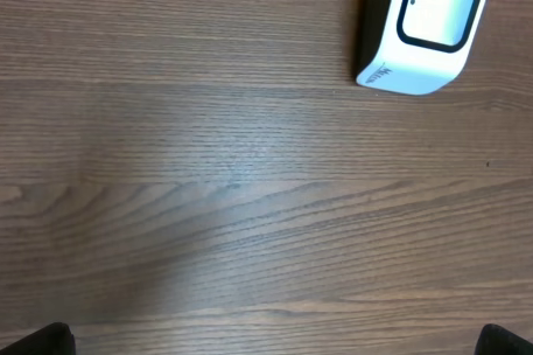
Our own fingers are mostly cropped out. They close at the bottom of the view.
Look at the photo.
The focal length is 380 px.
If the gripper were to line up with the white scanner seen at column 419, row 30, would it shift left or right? right
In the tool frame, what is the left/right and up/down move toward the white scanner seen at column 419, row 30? right: 5.1 inches, up: 2.7 inches
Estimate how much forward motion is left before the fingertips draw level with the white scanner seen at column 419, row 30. roughly 11.4 inches
